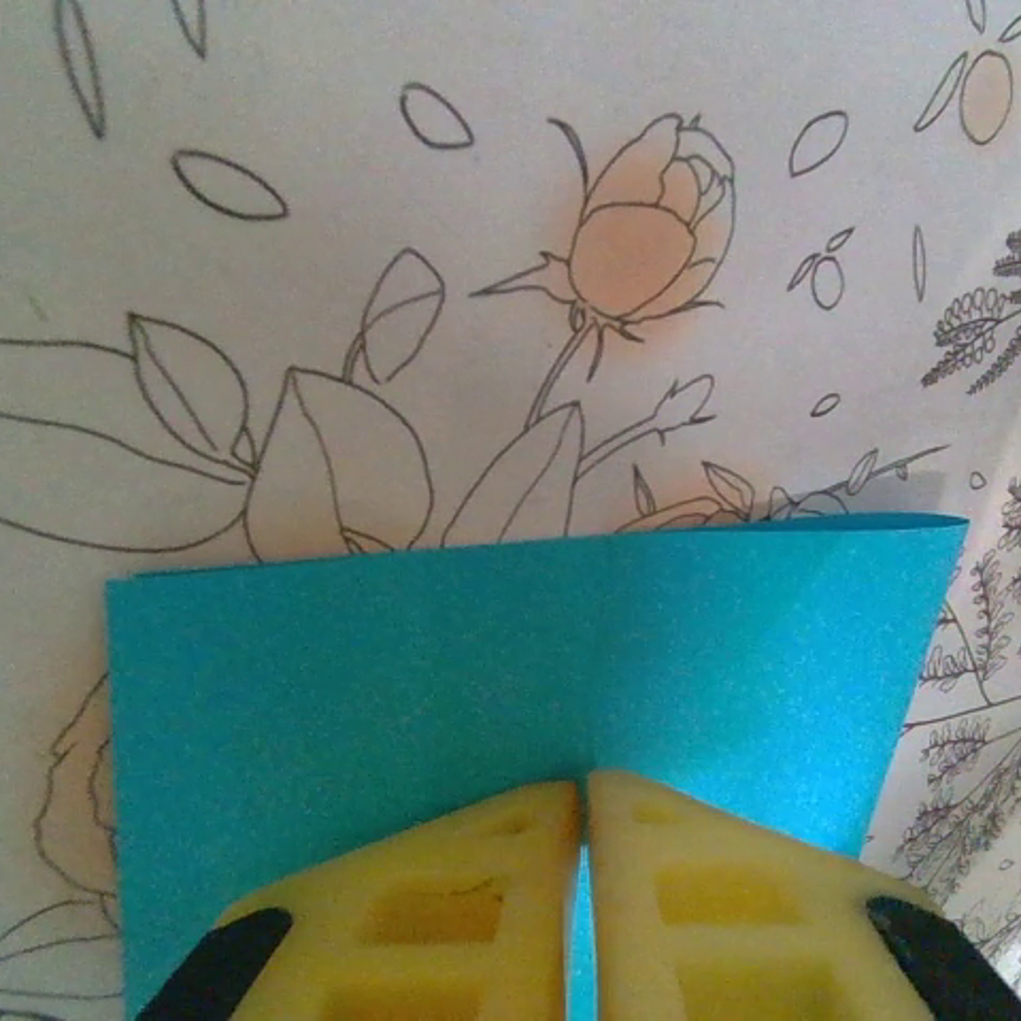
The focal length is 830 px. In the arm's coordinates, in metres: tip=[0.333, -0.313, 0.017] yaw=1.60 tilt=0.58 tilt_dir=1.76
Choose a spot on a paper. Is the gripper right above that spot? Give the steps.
Paper: pixel (513, 703)
Spot straight below the gripper: (577, 813)
Error right in the image ≈ -0.008 m
Error up in the image ≈ 0.019 m
Image right, in the arm's axes = (cos(yaw), sin(yaw)) = (cos(1.60), sin(1.60)) = (-0.029, 1.000)
Image up, in the arm's axes = (-sin(yaw), cos(yaw)) = (-1.000, -0.029)
Move = error right × image right + error up × image up = -0.008 × (-0.029, 1.000) + 0.019 × (-1.000, -0.029) = (-0.019, -0.009) m
New position = tip + move = (0.333, -0.313) + (-0.019, -0.009) = (0.314, -0.322) m
Length of the move = √((-0.019)² + (-0.009)²) = 0.021 m
Lined up (within 0.02 m)? 0.021 ≥ 0.02, so no
